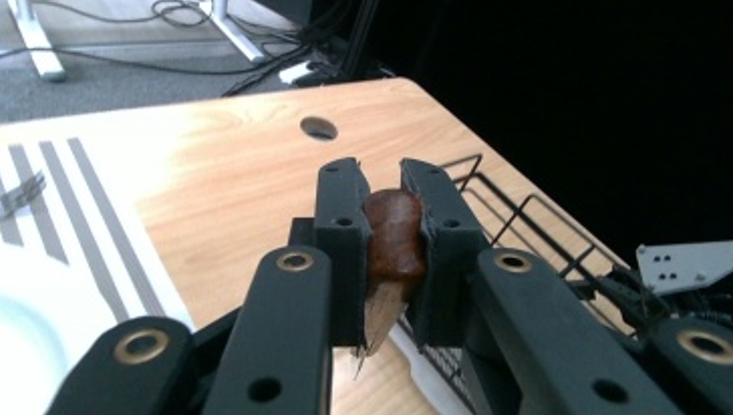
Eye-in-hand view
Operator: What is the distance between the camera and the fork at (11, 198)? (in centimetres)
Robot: approx. 34.0 cm
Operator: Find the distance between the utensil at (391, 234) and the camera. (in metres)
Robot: approx. 0.093 m
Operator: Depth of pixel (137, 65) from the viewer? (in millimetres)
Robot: approx. 1576 mm
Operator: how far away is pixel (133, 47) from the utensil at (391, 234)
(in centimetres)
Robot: approx. 190.9 cm
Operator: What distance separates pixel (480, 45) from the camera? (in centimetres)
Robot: approx. 143.5 cm
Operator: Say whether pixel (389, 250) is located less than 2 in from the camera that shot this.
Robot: nope
